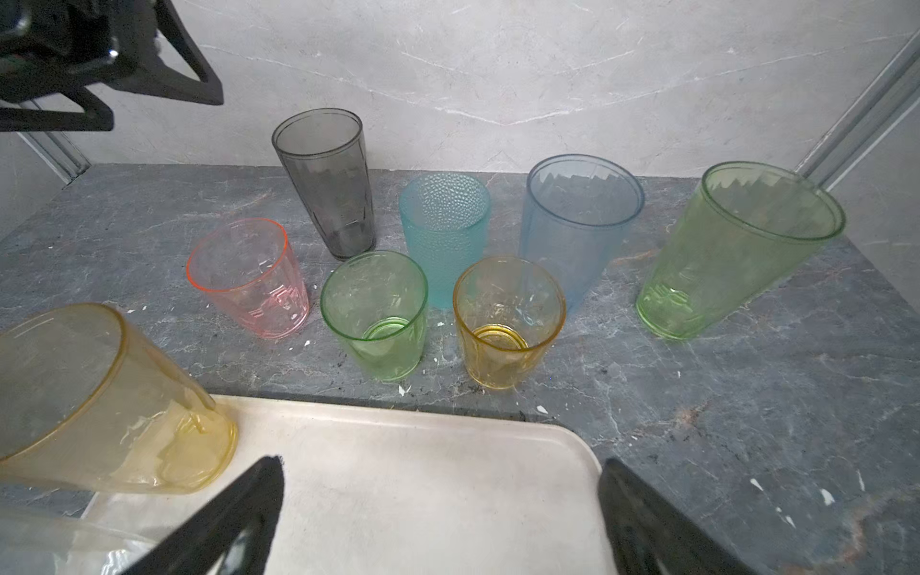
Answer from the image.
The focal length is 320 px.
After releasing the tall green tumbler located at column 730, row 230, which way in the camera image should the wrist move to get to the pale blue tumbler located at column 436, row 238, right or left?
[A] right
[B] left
B
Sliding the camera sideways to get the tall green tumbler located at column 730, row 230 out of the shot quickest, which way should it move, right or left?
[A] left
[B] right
A
